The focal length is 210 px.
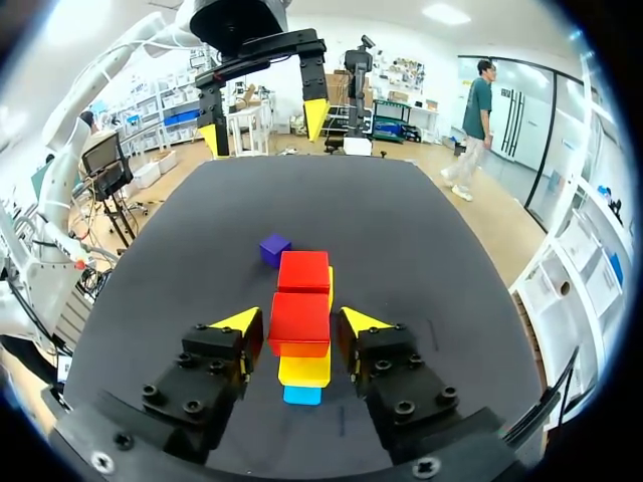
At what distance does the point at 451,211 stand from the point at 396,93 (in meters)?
4.327

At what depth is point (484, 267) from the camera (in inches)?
10.51

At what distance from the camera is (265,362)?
7.24 inches

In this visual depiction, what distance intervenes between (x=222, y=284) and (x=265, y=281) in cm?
5.8

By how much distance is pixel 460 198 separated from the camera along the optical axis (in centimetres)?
195.5

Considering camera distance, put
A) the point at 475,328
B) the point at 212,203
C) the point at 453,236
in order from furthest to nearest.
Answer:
the point at 212,203 > the point at 453,236 > the point at 475,328

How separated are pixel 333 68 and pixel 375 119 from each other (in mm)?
1267

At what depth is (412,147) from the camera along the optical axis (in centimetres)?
332.9

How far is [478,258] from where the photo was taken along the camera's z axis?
0.931 feet

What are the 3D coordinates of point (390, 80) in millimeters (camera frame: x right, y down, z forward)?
(1675, -3092, 3231)

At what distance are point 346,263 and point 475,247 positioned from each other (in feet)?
0.857

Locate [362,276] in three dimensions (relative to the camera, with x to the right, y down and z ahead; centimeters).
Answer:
(7.2, 5.7, 27.0)

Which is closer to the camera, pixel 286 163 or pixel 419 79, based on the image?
pixel 286 163

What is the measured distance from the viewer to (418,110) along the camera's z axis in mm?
3518

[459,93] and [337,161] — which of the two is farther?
[459,93]

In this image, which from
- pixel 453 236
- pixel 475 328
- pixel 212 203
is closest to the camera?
pixel 475 328

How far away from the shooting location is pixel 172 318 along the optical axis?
0.692 feet

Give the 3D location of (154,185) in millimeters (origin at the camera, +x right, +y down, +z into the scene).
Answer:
(-2041, -644, 2244)

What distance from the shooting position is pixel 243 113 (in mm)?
1717

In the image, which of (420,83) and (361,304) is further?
(420,83)

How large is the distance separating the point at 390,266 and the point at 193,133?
4687 mm

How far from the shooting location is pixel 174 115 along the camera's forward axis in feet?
10.788

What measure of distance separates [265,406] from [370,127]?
3969 millimetres
